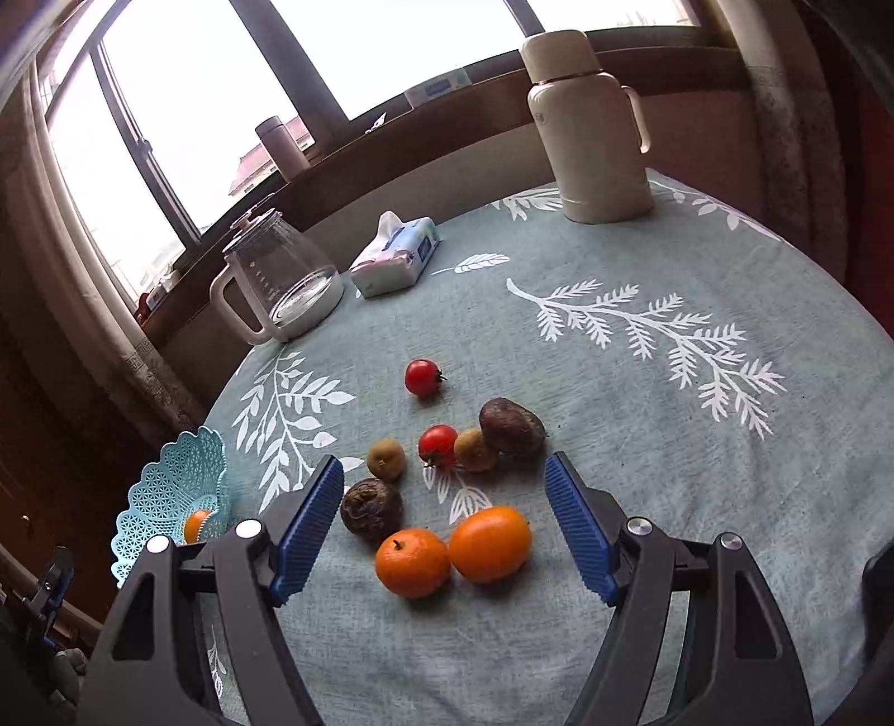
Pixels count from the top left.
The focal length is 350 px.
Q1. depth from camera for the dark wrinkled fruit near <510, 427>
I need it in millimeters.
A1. 182 millimeters or so.

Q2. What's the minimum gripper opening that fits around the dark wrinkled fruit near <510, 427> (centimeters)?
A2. Looks like 2.8 centimeters.

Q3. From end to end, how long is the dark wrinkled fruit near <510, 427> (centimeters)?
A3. around 4.1 centimeters

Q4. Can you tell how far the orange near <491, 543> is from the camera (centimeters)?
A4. 14.2 centimeters from the camera.

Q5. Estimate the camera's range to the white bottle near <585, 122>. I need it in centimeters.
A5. Roughly 27.8 centimeters.

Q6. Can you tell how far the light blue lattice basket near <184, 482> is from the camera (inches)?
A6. Close to 12.5 inches.

